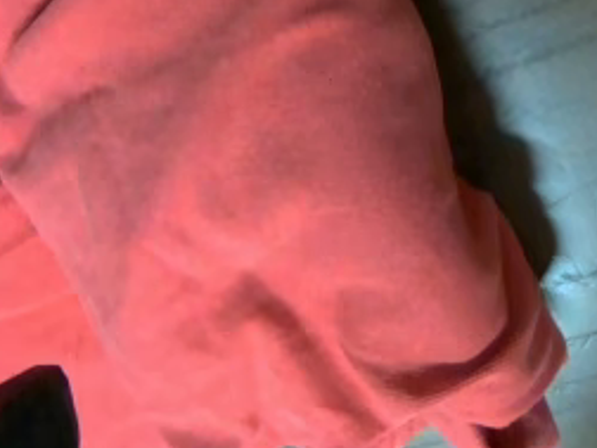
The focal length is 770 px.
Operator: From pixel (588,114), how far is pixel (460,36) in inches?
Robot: ~1.6 inches
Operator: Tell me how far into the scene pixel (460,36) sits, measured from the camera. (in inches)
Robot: ~7.5 inches
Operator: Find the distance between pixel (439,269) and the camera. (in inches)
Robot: ~6.6 inches
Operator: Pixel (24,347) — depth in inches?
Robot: ~10.7 inches
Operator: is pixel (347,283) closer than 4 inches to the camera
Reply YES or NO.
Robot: NO
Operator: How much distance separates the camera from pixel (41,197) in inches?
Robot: ~7.8 inches
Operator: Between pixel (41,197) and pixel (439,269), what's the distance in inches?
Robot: ~3.8 inches
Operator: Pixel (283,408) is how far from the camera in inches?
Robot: ~8.1 inches
